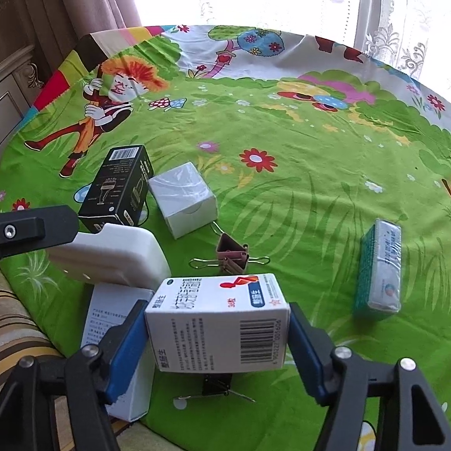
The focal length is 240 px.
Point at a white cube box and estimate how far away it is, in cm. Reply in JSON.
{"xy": [183, 198], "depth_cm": 17.2}
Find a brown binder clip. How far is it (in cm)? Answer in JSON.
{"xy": [234, 256], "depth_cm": 15.3}
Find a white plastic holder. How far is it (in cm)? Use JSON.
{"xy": [114, 256], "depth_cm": 12.7}
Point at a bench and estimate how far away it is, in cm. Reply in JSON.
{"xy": [24, 323], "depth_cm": 15.4}
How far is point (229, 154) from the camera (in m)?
0.241
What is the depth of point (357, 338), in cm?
14.2
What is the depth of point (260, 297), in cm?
11.1
